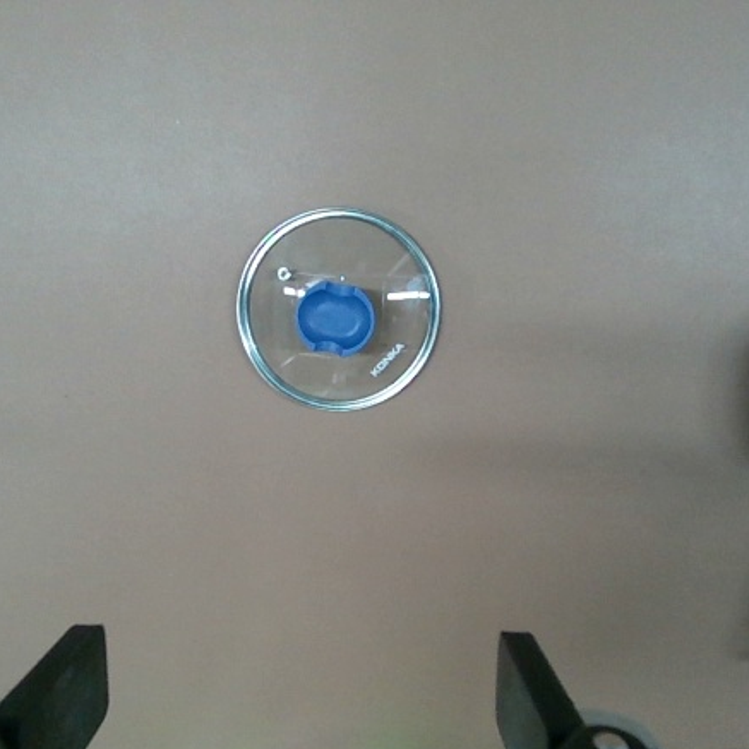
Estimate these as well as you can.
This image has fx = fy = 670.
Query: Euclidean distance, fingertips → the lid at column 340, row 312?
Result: approximately 37.7 cm
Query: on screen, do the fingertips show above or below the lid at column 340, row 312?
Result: below
